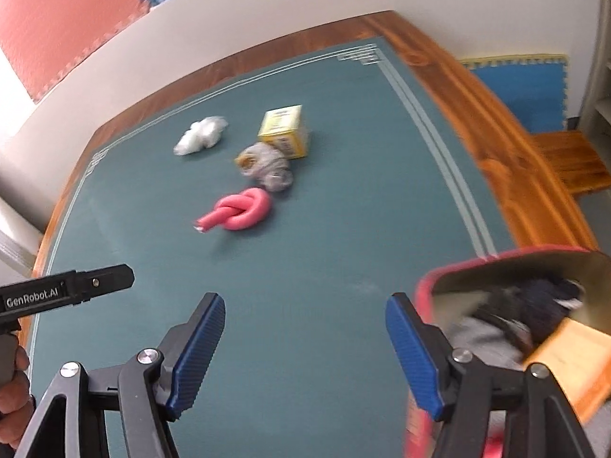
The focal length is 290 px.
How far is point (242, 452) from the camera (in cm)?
18.9
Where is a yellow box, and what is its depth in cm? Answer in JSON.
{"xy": [282, 128], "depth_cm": 32.6}
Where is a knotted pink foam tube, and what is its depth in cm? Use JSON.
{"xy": [238, 211], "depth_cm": 32.0}
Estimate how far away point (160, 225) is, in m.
0.372
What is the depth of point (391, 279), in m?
0.241
